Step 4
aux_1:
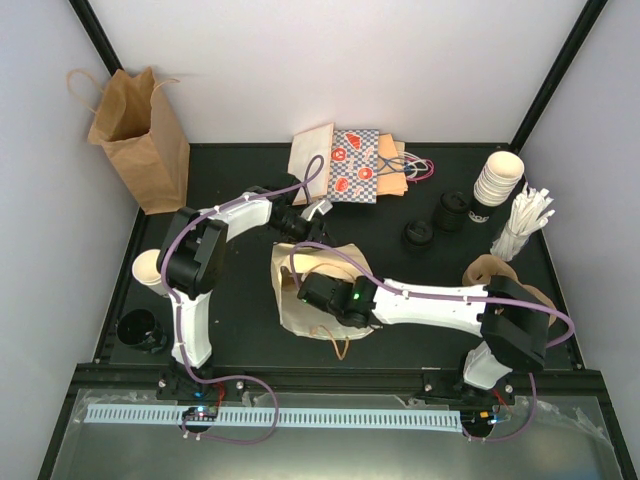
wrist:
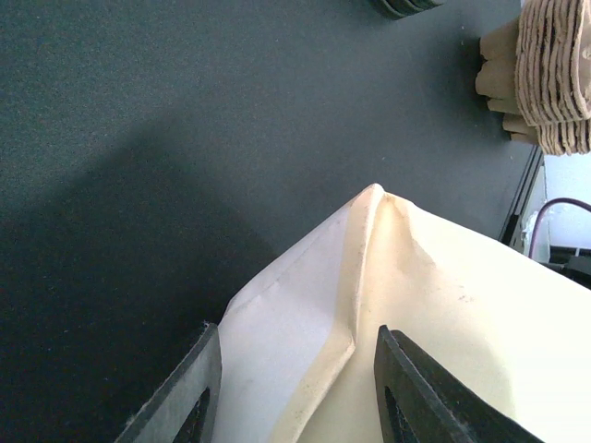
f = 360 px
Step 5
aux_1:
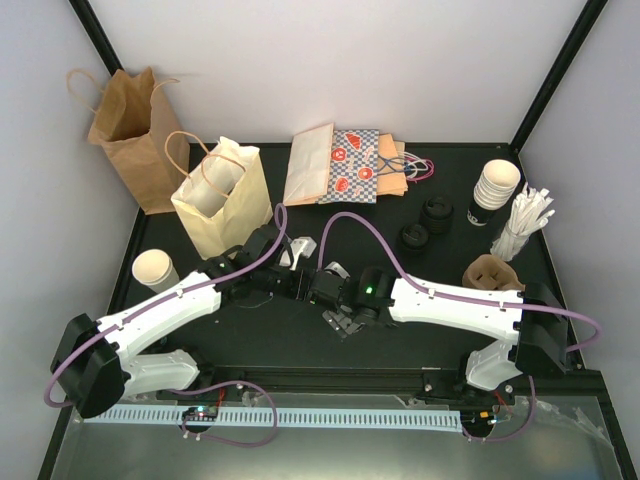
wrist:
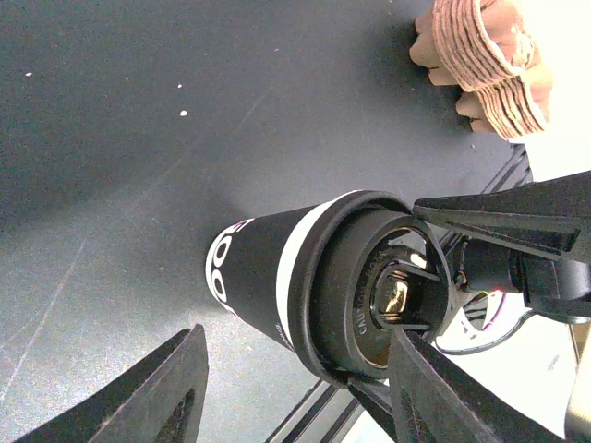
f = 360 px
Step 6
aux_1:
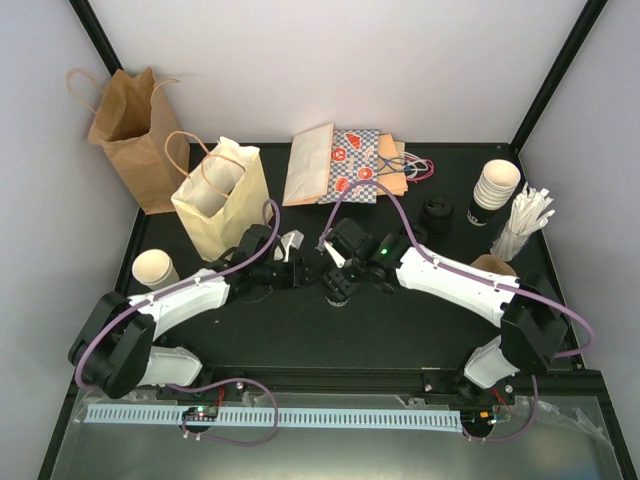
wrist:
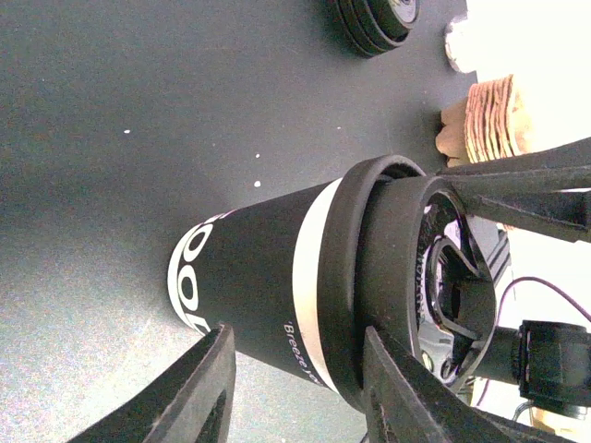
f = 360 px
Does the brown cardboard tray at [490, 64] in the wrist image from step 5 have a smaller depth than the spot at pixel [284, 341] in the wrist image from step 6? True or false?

false

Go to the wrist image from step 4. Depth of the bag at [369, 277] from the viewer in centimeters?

10.5 centimeters

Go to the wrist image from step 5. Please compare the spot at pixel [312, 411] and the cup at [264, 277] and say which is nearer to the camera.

the cup at [264, 277]

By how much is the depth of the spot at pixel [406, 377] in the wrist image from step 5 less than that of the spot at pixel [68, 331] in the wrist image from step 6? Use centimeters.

6.4 centimeters

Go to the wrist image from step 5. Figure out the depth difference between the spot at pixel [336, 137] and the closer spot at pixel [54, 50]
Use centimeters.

13.3 centimeters

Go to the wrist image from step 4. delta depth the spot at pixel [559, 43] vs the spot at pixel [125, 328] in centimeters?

17.0 centimeters

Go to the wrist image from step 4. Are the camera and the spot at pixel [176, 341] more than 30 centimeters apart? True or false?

false

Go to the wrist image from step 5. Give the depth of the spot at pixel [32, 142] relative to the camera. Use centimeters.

17.9 centimeters

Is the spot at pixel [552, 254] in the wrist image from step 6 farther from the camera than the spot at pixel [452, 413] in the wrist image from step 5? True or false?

true

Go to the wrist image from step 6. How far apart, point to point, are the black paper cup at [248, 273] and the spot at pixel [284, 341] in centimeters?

2.5 centimeters

